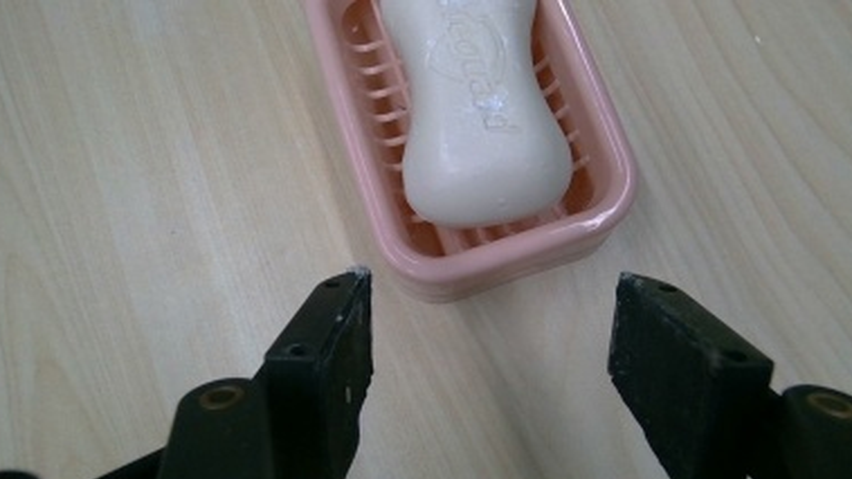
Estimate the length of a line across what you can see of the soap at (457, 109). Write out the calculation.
Physical size ≈ 3.9 cm
Endpoints: (409, 117), (542, 96)
Apparent size = √((542 - 409)² + (117 - 96)²) = 135 px
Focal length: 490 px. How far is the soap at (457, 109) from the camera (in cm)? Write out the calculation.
Distance = focal length · physical size / apparent size = 490 · 3.9 / 135 = 14.2 cm
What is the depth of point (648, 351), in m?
0.09
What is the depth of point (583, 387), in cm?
17.0
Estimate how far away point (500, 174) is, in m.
0.14
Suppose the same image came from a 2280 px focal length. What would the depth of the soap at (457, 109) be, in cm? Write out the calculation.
Distance = focal length · physical size / apparent size = 2280 · 3.9 / 135 = 65.9 cm
